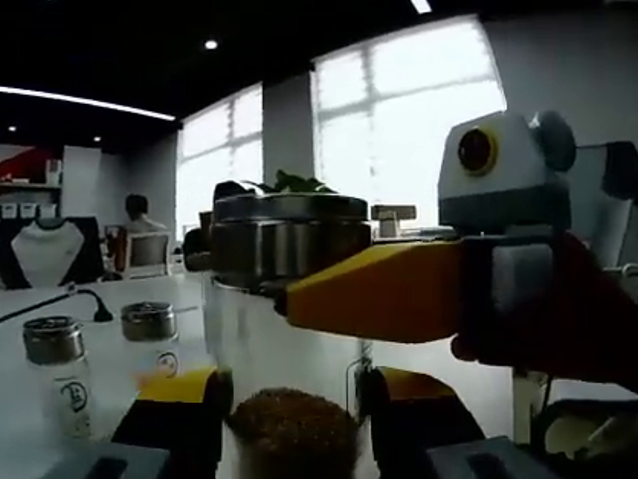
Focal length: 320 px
The scene depth at the spot at <135, 154> is 472 centimetres.
The camera is separated from the spot at <110, 362> by 29 centimetres.
From where the picture was taken, the spot at <231, 272> is about 8 centimetres away.
The estimated depth of the spot at <138, 153> from the camera is 466 centimetres.
Relative to the camera, the spot at <232, 333> sits at a depth of 9 centimetres.
The depth of the spot at <499, 369> is 26 centimetres.
In camera coordinates, the spot at <249, 104> has a depth of 337 centimetres.
